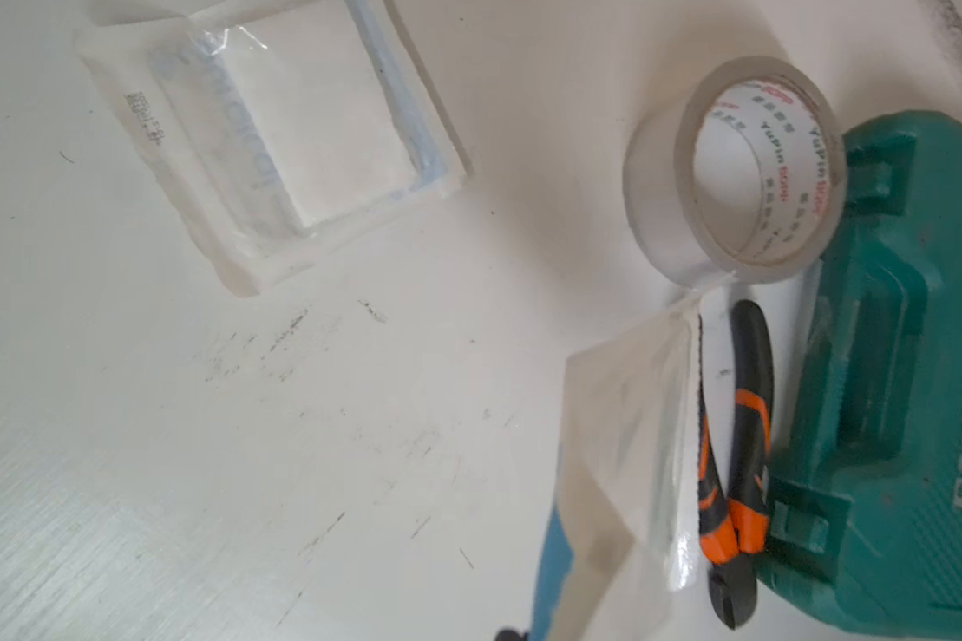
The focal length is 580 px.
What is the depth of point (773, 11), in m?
0.319
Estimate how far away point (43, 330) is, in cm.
20.9
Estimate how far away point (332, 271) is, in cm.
24.2
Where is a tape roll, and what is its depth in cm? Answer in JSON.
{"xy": [737, 171], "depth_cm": 31.2}
